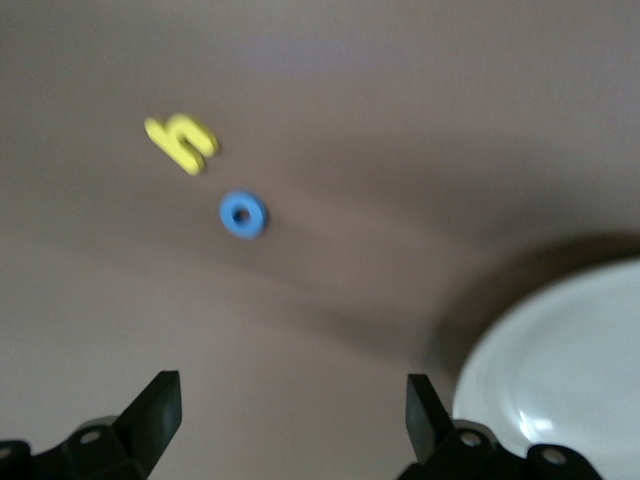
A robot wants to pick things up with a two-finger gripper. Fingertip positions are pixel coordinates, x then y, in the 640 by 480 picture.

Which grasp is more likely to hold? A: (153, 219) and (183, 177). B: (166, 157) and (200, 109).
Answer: B

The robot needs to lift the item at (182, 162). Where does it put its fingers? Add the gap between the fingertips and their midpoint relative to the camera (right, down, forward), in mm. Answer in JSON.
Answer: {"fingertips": [[163, 165], [209, 105]], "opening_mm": 45, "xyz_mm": [-74, -57, 210]}

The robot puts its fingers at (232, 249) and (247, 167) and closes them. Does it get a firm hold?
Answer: Yes

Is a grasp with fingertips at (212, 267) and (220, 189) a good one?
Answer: No

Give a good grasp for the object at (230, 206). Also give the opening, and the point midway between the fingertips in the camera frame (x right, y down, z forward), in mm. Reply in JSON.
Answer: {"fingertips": [[214, 184], [275, 241]], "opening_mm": 47, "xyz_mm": [-44, -16, 223]}

